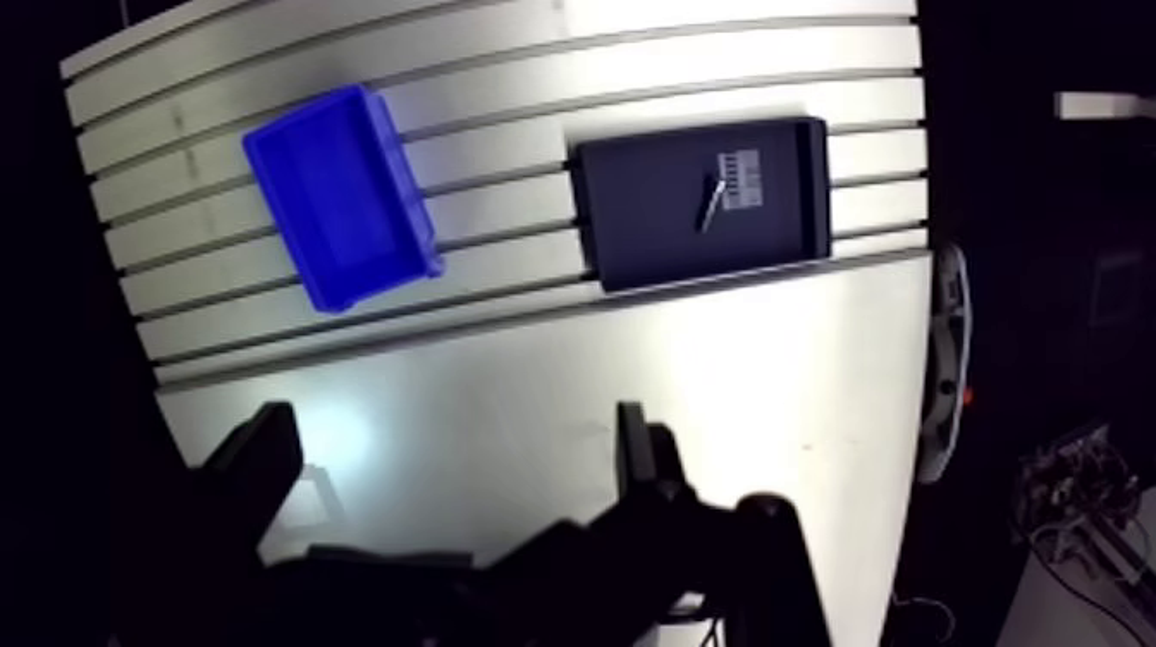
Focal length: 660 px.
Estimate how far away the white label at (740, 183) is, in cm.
57.6
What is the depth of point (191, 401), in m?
0.583
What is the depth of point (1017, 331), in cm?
172.3
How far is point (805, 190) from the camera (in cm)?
53.9
